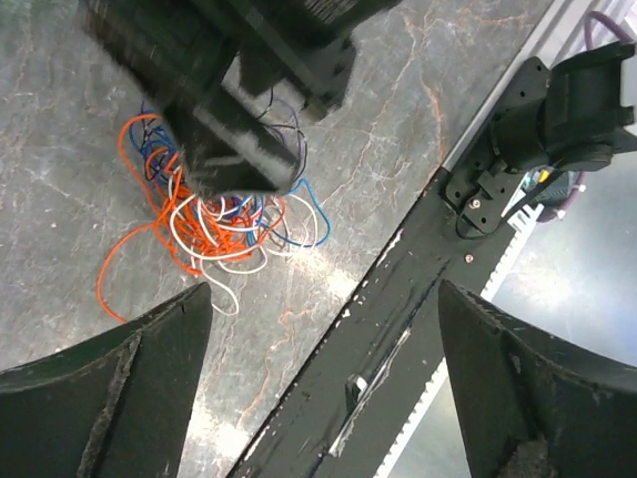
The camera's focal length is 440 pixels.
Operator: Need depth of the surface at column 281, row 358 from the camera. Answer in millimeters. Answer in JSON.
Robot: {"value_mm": 366}
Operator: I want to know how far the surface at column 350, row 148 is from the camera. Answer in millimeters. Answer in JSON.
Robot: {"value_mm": 392}
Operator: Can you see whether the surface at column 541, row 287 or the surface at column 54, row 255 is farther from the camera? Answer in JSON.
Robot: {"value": "surface at column 541, row 287"}
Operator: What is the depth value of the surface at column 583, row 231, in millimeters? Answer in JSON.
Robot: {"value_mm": 489}
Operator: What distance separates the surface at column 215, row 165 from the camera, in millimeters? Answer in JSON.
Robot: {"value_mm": 207}
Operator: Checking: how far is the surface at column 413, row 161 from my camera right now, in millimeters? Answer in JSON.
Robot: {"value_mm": 415}
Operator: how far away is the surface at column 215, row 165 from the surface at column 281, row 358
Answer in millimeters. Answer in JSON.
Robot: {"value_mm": 209}
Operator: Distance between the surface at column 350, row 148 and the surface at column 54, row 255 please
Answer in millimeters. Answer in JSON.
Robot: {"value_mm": 248}
